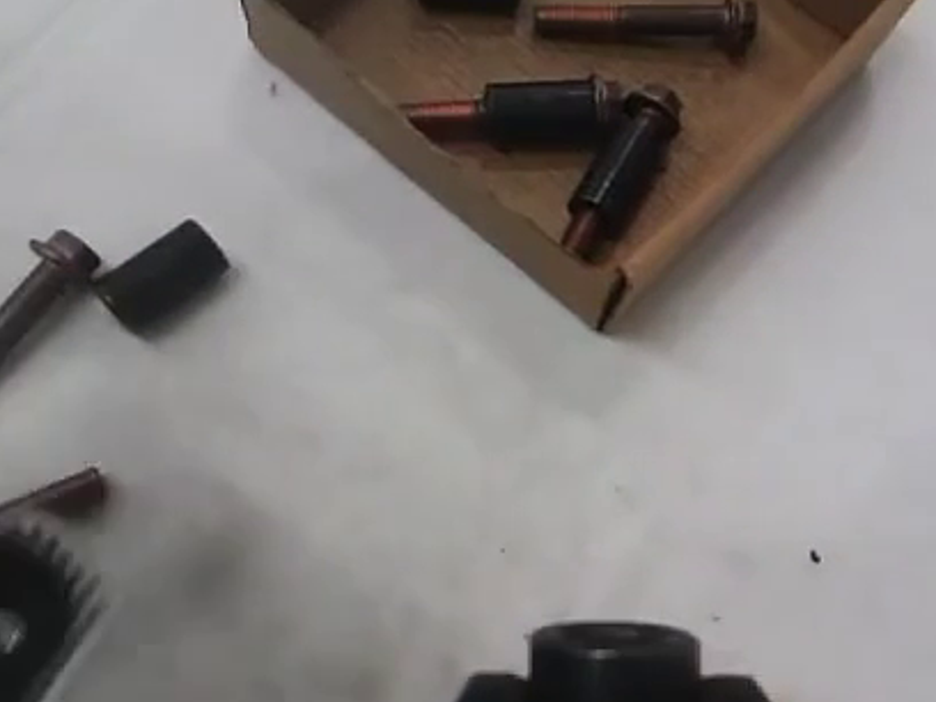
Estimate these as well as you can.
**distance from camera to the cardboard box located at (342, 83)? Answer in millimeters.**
approx. 334 mm

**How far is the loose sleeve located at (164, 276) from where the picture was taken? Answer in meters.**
approx. 0.318 m

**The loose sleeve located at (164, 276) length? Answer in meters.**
approx. 0.034 m

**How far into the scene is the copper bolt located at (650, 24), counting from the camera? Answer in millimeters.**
approx. 379 mm

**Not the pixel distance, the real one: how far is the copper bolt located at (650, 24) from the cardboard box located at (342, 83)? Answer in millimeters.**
approx. 108 mm

